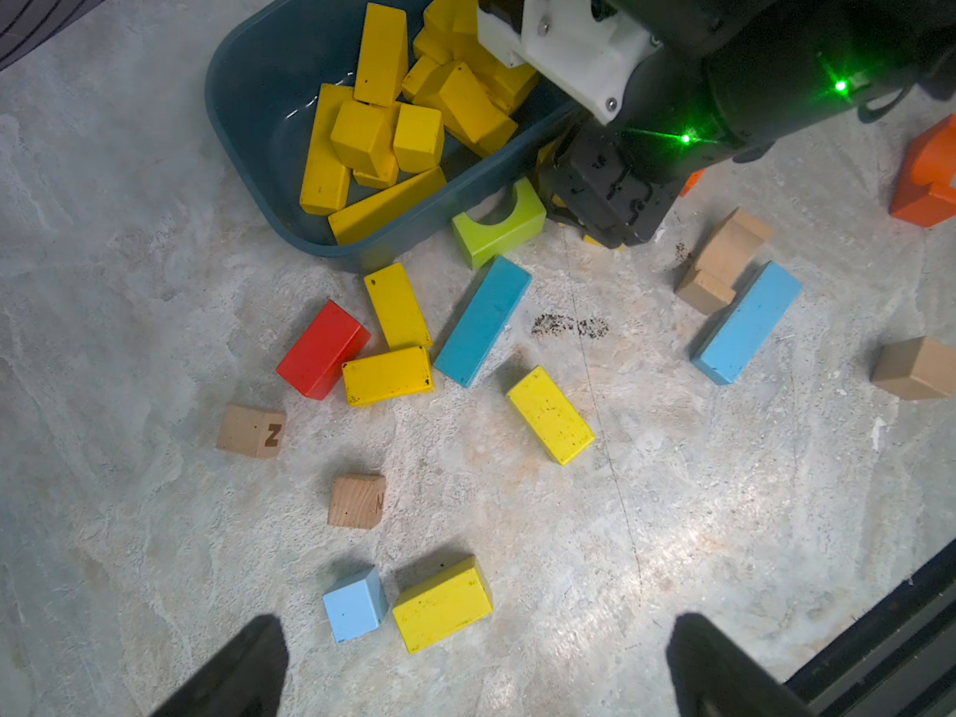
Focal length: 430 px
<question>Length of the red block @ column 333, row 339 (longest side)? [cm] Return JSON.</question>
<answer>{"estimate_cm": 5.8}</answer>
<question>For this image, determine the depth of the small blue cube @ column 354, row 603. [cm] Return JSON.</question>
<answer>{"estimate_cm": 26.9}</answer>
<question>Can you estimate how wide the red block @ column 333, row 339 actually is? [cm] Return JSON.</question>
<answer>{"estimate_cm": 3.2}</answer>
